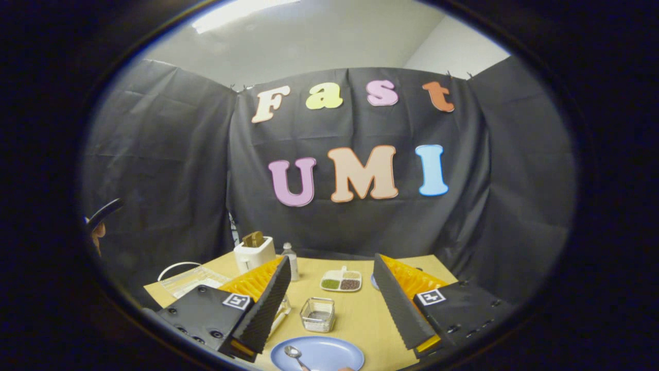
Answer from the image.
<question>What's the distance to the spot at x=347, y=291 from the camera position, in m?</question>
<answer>0.507 m.</answer>
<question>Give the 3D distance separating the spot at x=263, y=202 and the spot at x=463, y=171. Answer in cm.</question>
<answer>116.1 cm.</answer>
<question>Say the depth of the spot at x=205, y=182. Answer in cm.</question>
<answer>84.4 cm.</answer>
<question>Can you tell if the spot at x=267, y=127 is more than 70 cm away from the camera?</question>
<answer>Yep.</answer>
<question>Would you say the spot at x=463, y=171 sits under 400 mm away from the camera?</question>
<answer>Nope.</answer>
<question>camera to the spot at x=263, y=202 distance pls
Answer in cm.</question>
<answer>97.0 cm.</answer>
